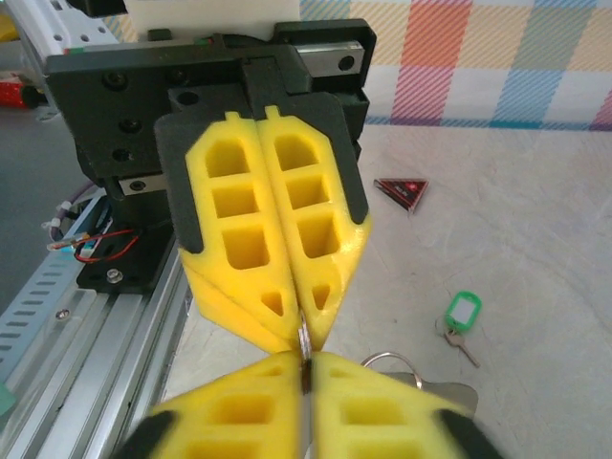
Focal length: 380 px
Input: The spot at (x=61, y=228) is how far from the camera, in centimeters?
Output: 39.6 cm
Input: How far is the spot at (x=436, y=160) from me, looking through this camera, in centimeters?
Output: 51.6 cm
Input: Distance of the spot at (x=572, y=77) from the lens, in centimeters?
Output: 59.9 cm
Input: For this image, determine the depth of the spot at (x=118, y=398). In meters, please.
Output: 0.261 m
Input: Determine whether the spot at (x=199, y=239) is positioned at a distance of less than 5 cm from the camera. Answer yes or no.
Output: No
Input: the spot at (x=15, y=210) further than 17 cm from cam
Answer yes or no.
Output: Yes
